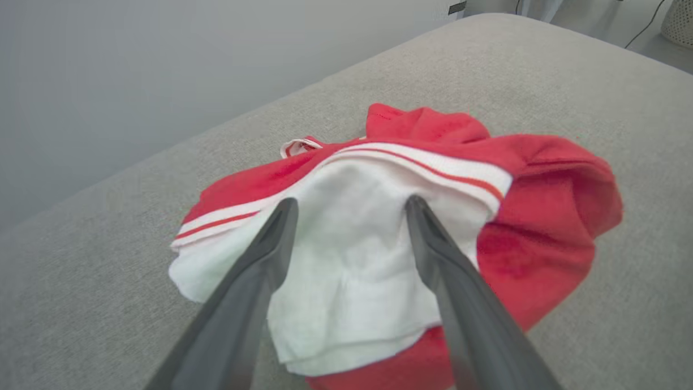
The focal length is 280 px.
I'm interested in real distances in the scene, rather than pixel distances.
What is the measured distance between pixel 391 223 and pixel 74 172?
0.547 m

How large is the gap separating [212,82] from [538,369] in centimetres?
51.3

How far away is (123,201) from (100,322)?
90 millimetres

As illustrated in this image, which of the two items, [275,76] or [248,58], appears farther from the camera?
[275,76]

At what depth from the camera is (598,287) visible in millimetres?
168

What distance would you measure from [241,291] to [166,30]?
44.1 centimetres

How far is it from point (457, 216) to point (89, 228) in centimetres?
23.4

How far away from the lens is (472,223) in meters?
0.105

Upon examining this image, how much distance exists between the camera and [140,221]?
18.6cm

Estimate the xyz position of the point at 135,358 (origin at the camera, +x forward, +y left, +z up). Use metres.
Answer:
(0.136, 0.108, -0.084)

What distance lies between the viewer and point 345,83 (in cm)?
31.4

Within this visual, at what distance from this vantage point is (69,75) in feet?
1.087

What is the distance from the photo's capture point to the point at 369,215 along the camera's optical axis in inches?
4.32

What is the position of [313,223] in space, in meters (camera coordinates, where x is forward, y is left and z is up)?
(0.115, 0.013, -0.012)

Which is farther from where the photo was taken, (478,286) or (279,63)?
(279,63)

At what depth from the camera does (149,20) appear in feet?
1.112

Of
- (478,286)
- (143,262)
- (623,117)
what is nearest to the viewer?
(478,286)

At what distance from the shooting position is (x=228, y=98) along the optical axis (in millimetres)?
472

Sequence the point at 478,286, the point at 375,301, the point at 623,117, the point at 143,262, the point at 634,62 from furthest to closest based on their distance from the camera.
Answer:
the point at 634,62 > the point at 623,117 > the point at 143,262 > the point at 375,301 > the point at 478,286

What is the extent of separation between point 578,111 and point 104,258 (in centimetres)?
43.1

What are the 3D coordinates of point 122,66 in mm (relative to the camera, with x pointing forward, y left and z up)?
(358, 308, 177)

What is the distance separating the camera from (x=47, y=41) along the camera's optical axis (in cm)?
29.6

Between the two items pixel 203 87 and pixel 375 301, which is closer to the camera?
pixel 375 301
